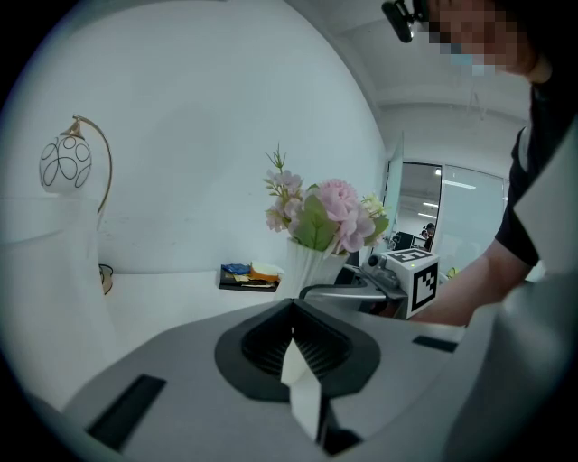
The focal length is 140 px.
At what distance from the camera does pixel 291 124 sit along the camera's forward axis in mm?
558

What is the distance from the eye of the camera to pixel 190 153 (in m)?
0.337

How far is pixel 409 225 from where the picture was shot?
2.938 m

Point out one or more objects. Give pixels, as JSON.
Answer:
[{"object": "flowers", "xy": [321, 211]}]

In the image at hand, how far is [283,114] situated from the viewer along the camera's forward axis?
0.513 metres

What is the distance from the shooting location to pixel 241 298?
367 mm

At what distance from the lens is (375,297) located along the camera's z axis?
4.76 inches

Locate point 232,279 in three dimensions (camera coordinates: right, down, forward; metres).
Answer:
(-0.191, 0.159, 0.416)

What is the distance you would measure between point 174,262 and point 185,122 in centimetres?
45.9

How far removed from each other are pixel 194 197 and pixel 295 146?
0.512 meters

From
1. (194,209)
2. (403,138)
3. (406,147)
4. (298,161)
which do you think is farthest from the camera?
(406,147)

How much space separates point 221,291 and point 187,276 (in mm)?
144

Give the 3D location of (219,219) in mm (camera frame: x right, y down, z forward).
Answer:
(-259, -42, 460)

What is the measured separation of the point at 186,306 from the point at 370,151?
6.461ft

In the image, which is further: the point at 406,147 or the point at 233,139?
the point at 406,147

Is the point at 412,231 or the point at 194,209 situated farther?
the point at 412,231

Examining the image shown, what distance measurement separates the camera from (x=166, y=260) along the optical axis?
356mm

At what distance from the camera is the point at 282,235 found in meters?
0.684
